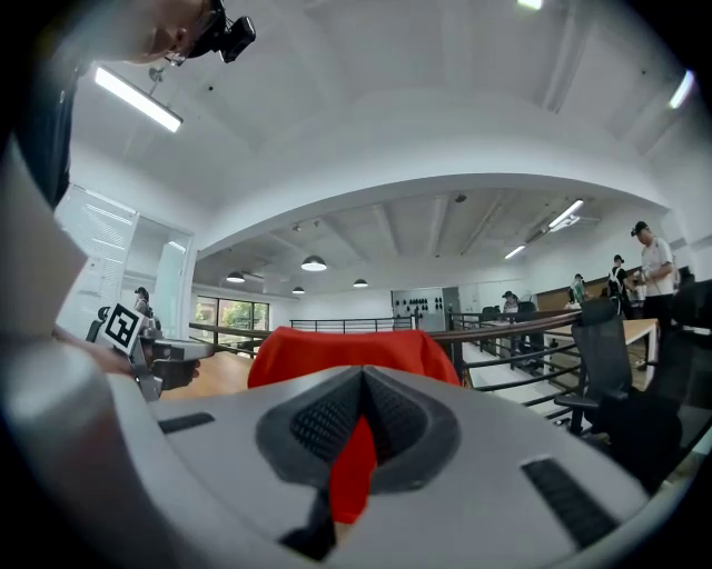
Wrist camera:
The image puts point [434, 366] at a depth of 210 mm.
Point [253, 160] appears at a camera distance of 2198 mm.
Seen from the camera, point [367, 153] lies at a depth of 1448 mm.
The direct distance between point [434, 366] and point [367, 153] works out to 1892 mm.
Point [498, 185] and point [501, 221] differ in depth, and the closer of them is point [498, 185].
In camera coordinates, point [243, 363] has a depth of 1071 mm.
